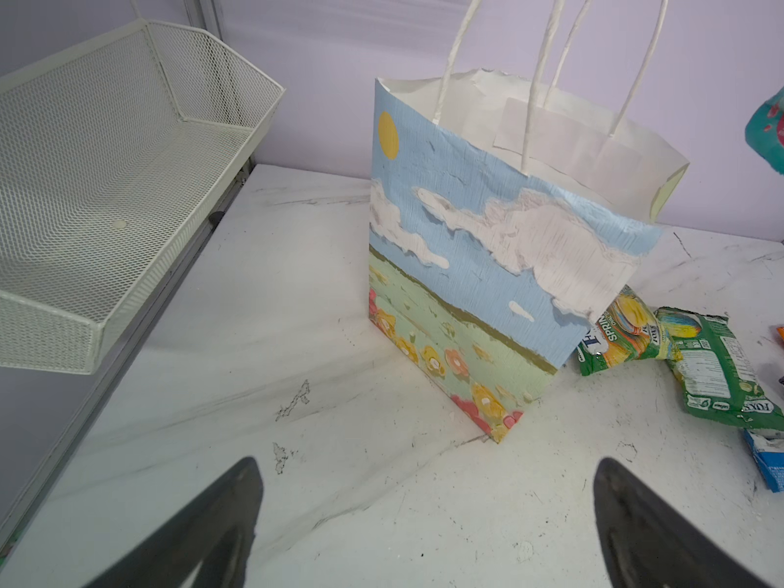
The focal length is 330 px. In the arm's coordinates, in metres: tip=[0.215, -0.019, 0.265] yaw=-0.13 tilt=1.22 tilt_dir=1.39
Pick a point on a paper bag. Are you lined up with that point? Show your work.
Paper bag: pixel (477, 285)
Spot straight below the gripper: (380, 574)
Offset right in the picture ~ 0.049 m
Offset up in the picture ~ 0.149 m
Picture right, in the arm's axes = (cos(yaw), sin(yaw)) = (cos(-0.13), sin(-0.13)) = (0.992, -0.130)
Picture up, in the arm's axes = (-sin(yaw), cos(yaw)) = (0.130, 0.992)
Move = offset right * picture right + offset up * picture up = 0.049 * (0.992, -0.130) + 0.149 * (0.130, 0.992) = (0.068, 0.141) m
New position = tip + move = (0.215, -0.019) + (0.068, 0.141) = (0.283, 0.122) m
Distance to move = sqrt(0.068**2 + 0.141**2) = 0.157 m
Lined up (within 0.02 m)? 0.157 >= 0.02, so no
